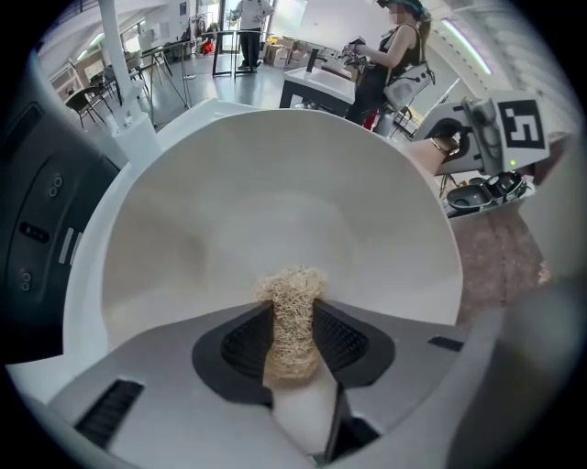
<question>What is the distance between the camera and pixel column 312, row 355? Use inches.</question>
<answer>Measured from the camera, pixel column 312, row 355 is 3.7 in away.</answer>
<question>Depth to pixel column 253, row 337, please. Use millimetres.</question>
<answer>Relative to the camera, pixel column 253, row 337 sits at a depth of 68 mm.</answer>
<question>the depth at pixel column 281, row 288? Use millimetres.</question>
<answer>Pixel column 281, row 288 is at a depth of 107 mm.</answer>
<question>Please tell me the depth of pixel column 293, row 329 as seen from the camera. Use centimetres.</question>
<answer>The distance between the lens and pixel column 293, row 329 is 9.9 cm.</answer>
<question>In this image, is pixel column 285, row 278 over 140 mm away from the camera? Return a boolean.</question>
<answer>False</answer>
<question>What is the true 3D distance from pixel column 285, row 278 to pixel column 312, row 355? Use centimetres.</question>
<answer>Going straight from pixel column 285, row 278 to pixel column 312, row 355 covers 7.4 cm.</answer>
